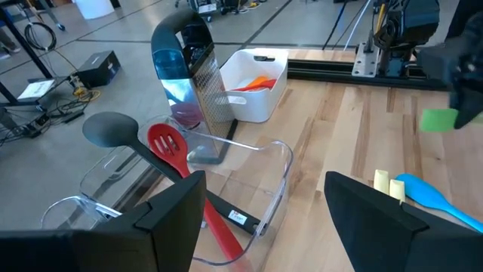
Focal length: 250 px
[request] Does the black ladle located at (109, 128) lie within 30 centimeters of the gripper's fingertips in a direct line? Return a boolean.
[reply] false
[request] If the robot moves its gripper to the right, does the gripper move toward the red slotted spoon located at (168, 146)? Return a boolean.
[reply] false
